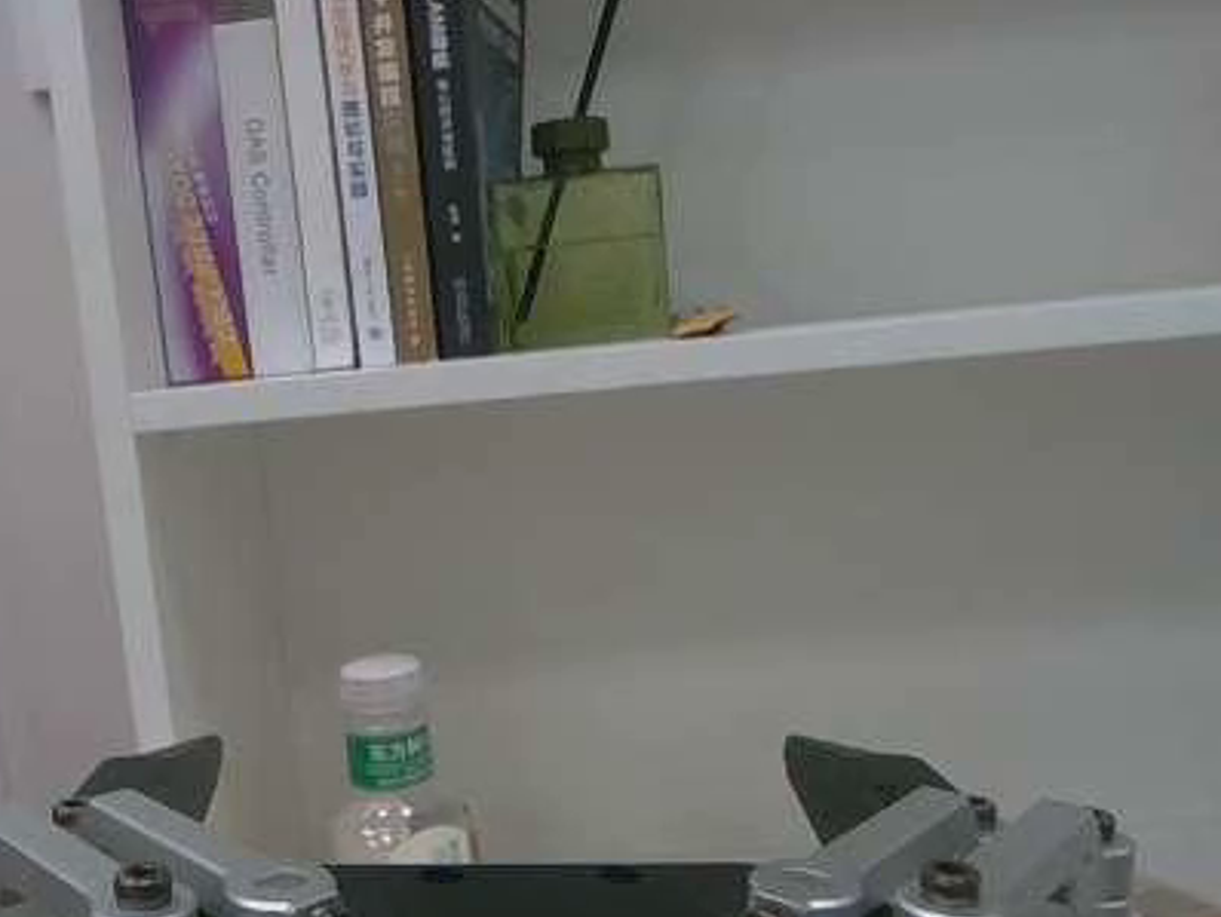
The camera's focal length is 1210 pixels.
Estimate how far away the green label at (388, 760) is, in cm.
58.2
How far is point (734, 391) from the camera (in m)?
0.754
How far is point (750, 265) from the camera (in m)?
0.746
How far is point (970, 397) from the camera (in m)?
0.746
